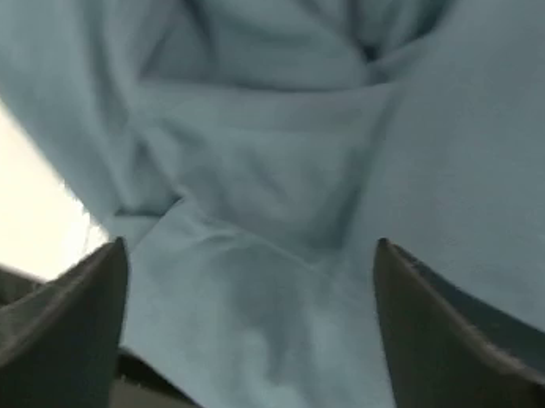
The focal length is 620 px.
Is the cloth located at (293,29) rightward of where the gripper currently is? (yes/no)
Yes.

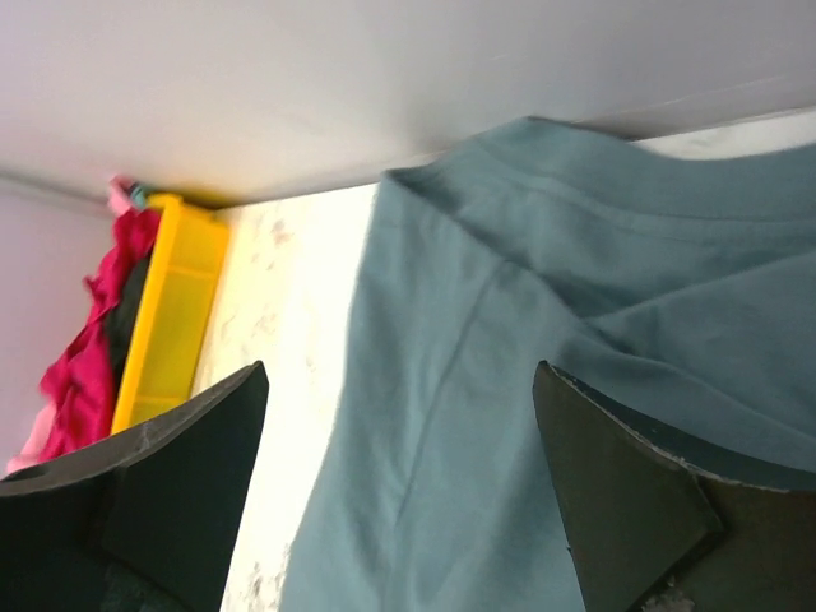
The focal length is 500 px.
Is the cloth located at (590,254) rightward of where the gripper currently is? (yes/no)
Yes.

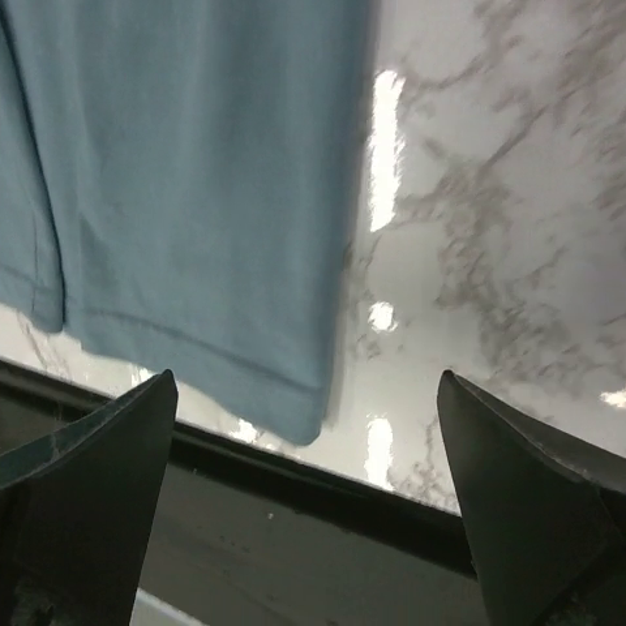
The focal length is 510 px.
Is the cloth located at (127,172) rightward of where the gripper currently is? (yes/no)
No.

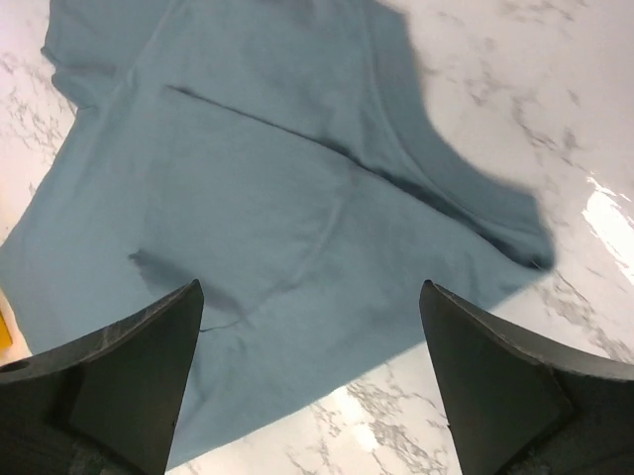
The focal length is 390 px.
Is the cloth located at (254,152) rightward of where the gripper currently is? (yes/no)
No.

